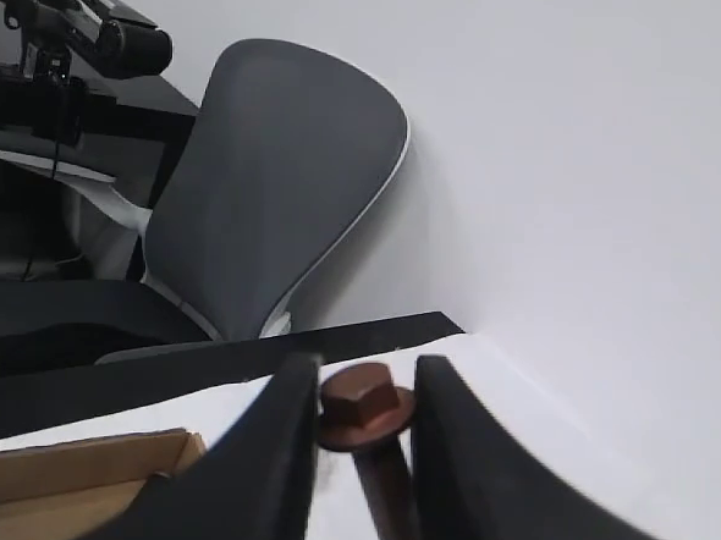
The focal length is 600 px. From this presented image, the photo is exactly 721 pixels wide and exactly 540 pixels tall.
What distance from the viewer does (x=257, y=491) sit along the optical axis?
72 mm

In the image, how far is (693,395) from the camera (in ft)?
2.21

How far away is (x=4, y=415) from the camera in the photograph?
18.29 inches

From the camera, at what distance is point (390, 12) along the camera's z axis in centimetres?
94.1

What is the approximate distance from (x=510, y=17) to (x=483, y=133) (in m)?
0.15

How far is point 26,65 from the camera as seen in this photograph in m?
1.08

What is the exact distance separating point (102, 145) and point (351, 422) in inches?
49.77

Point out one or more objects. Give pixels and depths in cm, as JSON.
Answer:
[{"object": "bolt", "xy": [367, 413], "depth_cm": 10.6}]

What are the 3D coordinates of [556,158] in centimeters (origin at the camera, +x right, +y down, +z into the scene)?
(25.0, -14.3, 76.4)

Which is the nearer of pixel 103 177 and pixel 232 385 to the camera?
pixel 232 385

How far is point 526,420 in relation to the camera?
72.0 centimetres

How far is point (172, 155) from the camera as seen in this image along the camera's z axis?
132.7cm

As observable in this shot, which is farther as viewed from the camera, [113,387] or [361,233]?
[361,233]

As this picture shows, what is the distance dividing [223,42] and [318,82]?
1.341ft

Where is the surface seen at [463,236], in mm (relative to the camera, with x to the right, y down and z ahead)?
(150, -49, 875)

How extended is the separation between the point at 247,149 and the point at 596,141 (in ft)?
1.88

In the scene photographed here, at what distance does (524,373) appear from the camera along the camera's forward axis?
0.81 meters

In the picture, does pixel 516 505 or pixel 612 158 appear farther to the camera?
pixel 612 158
